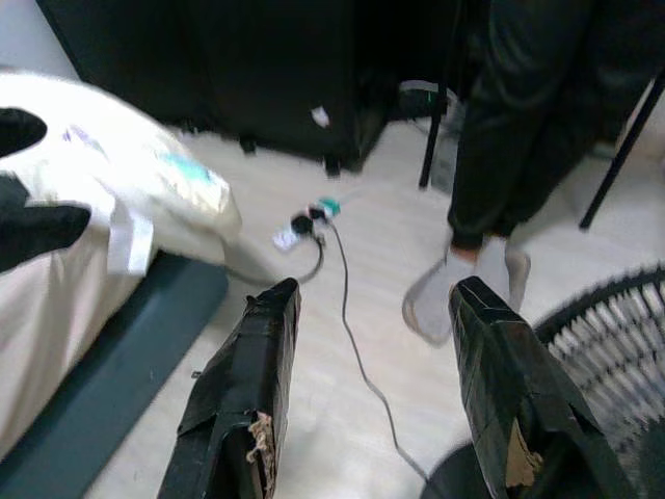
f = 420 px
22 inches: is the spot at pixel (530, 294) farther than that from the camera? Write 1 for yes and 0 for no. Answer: 1
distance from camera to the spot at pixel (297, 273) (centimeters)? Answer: It's 98.4 centimeters away.
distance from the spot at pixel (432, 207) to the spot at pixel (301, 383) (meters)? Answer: They're about 0.539 meters apart.
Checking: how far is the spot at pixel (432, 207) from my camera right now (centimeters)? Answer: It's about 106.6 centimeters away.
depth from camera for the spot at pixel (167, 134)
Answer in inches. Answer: Close to 24.5 inches.
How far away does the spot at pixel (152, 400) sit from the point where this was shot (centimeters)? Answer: I'd estimate 82.5 centimeters.
